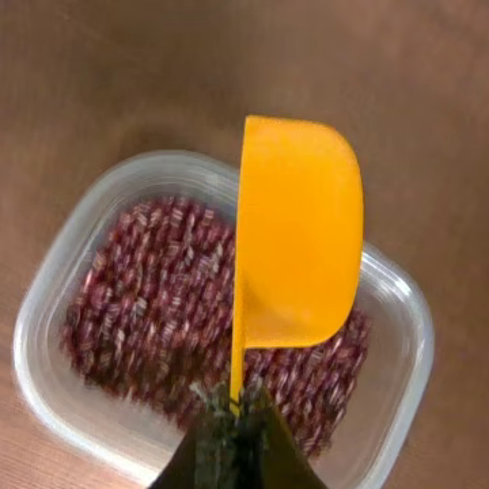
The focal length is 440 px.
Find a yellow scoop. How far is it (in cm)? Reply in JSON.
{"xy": [300, 190], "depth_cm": 10.2}
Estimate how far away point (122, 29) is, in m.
0.241
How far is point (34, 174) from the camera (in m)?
0.225
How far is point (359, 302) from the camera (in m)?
0.212
